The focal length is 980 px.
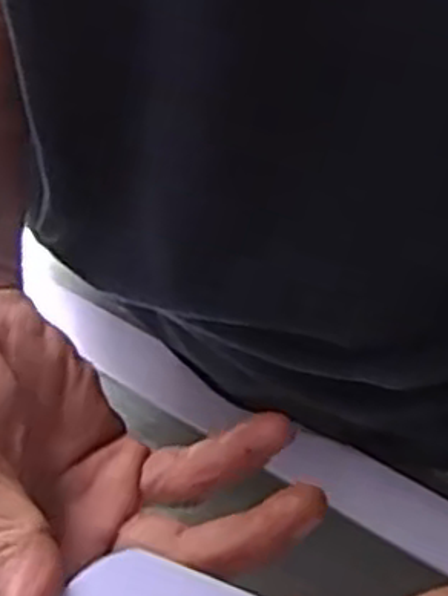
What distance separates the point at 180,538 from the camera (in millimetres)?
283

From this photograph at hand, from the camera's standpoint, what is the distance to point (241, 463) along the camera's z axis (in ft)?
0.926

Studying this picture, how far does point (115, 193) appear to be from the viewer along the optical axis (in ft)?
0.987

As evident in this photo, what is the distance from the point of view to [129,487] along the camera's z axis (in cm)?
29.9

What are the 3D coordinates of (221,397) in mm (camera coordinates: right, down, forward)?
(-1, 44, 428)

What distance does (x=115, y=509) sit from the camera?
0.967 feet

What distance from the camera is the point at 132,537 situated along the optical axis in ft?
0.947

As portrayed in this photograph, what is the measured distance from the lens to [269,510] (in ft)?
0.863

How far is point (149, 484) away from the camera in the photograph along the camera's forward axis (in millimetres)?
298

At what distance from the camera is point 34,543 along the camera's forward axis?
25.0cm

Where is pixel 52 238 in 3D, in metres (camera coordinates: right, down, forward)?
(-0.059, -0.020, 0.344)

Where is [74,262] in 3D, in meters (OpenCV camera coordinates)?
(-0.053, -0.012, 0.349)

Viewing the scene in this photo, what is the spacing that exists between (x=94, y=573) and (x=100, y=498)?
0.147 ft
